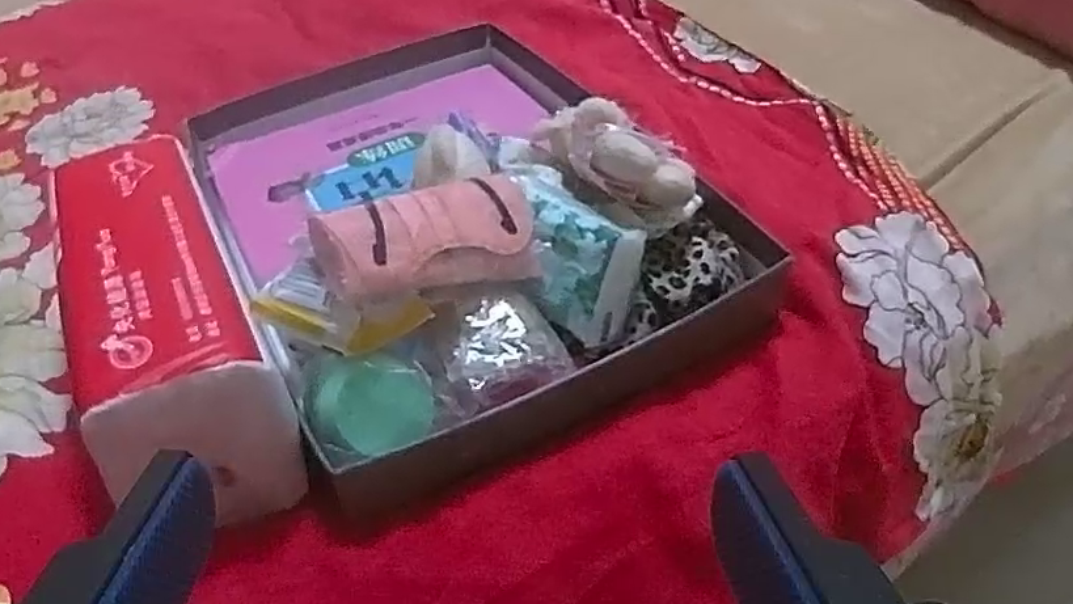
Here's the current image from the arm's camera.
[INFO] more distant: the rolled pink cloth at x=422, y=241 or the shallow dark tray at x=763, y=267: shallow dark tray
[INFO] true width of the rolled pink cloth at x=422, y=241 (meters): 0.04
